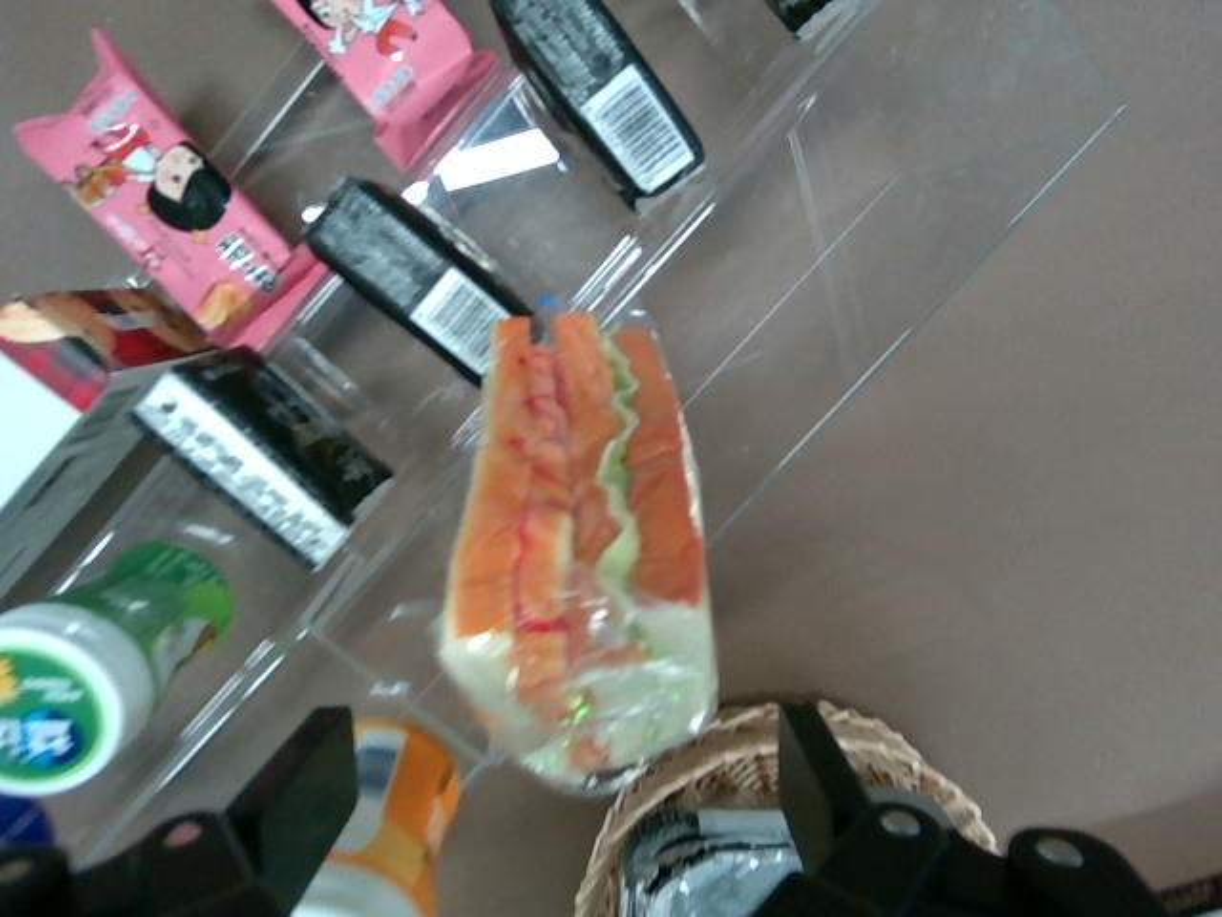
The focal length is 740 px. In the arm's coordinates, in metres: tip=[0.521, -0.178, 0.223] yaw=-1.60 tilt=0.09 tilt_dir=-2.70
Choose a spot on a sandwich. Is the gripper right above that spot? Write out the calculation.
Sandwich: at (585, 553)
Where the gripper would land: (573, 712)
Gap right in the image ≈ 0.004 m
Gap up in the image ≈ 0.039 m
Image right, in the arm's axes = (cos(yaw), sin(yaw)) = (cos(-1.60), sin(-1.60)) = (-0.029, -1.000)
Image up, in the arm's axes = (-sin(yaw), cos(yaw)) = (1.000, -0.029)
Move = gap right * image right + gap up * image up = 0.004 * (-0.029, -1.000) + 0.039 * (1.000, -0.029) = (0.039, -0.005) m
Goal = tip + move = (0.521, -0.178) + (0.039, -0.005) = (0.560, -0.183) m
Distance to move = sqrt(0.039^2 + (-0.005)^2) = 0.039 m
Lined up (within 0.02 m)? 0.039 >= 0.02, so no
